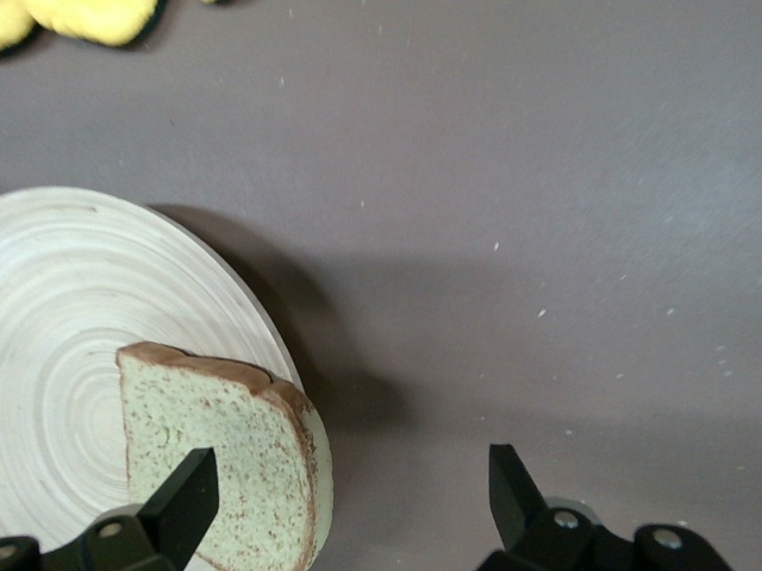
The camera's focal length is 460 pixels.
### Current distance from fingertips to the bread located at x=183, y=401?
13.3 centimeters

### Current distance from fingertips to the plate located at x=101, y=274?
20.3 centimeters

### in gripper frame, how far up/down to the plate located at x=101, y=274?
up 5.5 centimeters

